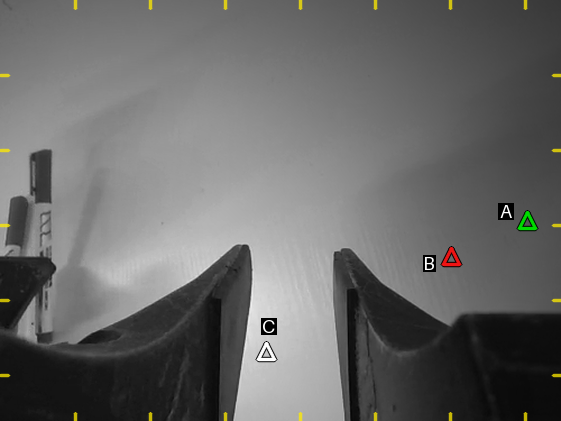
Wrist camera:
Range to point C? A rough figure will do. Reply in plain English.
Relative to the camera, point C sits at a depth of 27 centimetres.
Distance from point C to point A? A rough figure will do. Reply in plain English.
Between point A and point C, the distance is 17 centimetres.
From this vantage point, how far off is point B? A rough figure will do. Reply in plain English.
In this image, the depth of point B is roughly 26 centimetres.
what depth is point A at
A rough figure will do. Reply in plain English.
The depth of point A is 25 centimetres.
